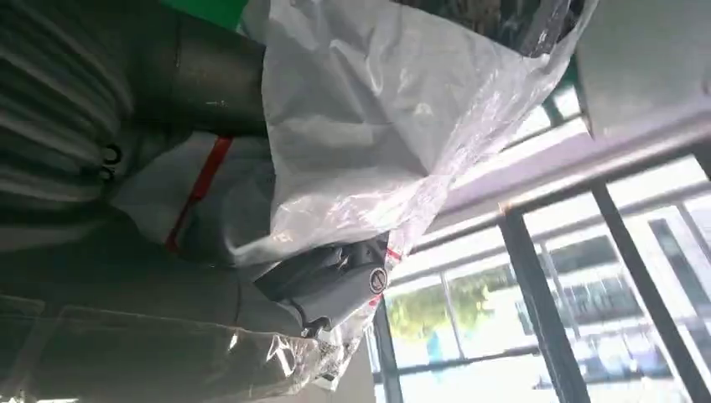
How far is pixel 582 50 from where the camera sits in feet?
1.180

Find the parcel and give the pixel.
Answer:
(376, 143)
